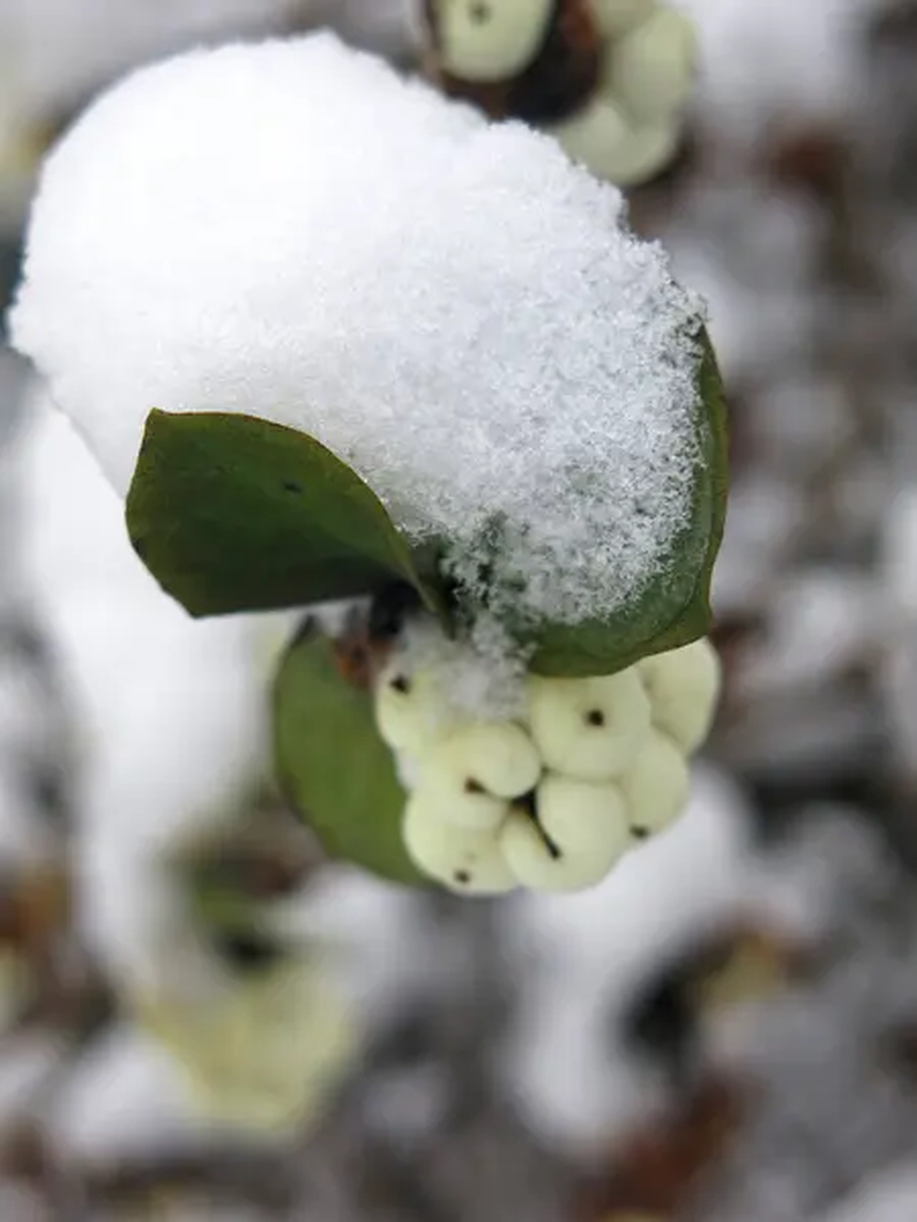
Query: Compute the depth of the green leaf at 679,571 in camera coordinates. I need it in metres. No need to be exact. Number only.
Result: 0.14
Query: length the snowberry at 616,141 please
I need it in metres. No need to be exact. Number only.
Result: 0.01
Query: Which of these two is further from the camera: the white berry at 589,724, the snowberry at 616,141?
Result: snowberry
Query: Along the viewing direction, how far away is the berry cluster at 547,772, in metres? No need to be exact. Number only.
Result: 0.16
